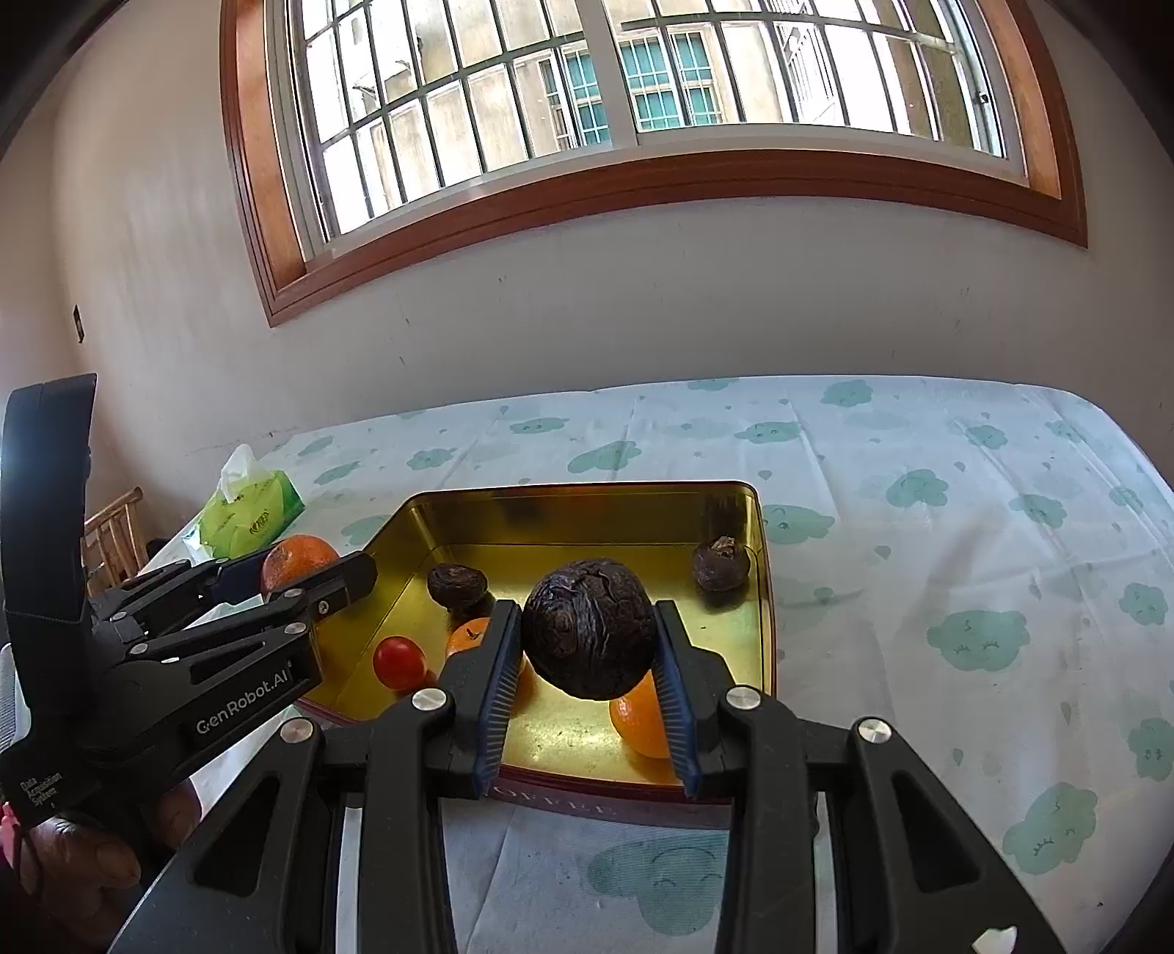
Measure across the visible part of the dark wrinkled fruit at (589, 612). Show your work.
True size ~ 3.7 cm
Edges: (589, 558), (589, 701)
Size in pixels = 701 - 558 = 143 px
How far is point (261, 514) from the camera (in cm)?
39.0
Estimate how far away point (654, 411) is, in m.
0.469
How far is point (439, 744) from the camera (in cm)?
6.8
